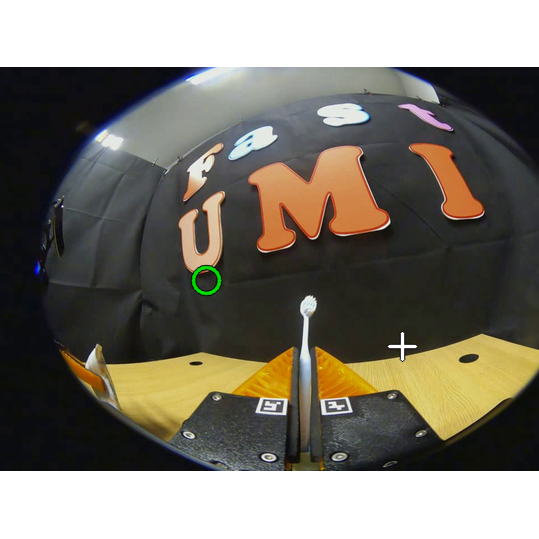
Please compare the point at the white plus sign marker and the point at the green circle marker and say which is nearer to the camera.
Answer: the point at the white plus sign marker
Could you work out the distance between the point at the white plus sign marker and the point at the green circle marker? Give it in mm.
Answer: 632mm
